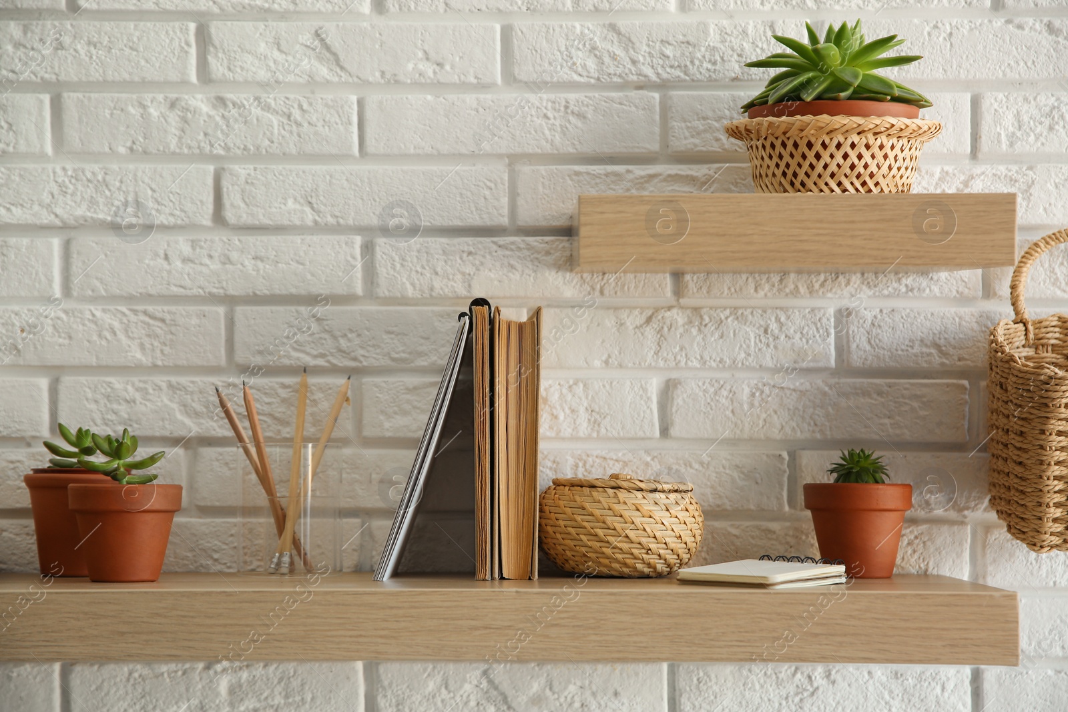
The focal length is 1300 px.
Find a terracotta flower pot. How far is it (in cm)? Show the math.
Pixel: (836, 108)
Opposite edges: (750, 110), (918, 108)
Apparent span = √((918 − 750)² + (110 − 108)²) = 168 px
Physical span ≈ 14.7 cm
Distance from the camera = focal length × physical span ÷ apparent span = 1300 × 14.7 ÷ 168 = 113.8 cm
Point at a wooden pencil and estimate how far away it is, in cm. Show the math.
Pixel: (294, 480)
Opposite edges: (283, 572), (307, 370)
Apparent span = √((307 − 283)² + (572 − 370)²) = 203 px
Physical span ≈ 18.0 cm
Distance from the camera = focal length × physical span ÷ apparent span = 1300 × 18.0 ÷ 203 = 115.3 cm
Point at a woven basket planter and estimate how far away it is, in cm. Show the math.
Pixel: (833, 153)
Opposite edges: (733, 138), (940, 131)
Apparent span = √((940 − 733)² + (138 − 131)²) = 207 px
Physical span ≈ 18.1 cm
Distance from the camera = focal length × physical span ÷ apparent span = 1300 × 18.1 ÷ 207 = 113.7 cm
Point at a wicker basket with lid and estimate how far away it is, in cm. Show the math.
Pixel: (619, 526)
Opposite edges: (539, 522), (703, 528)
Apparent span = √((703 − 539)² + (528 − 522)²) = 164 px
Physical span ≈ 14.3 cm
Distance from the camera = focal length × physical span ÷ apparent span = 1300 × 14.3 ÷ 164 = 113.4 cm
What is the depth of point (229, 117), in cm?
125.5
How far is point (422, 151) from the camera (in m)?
1.252
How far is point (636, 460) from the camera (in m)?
1.239
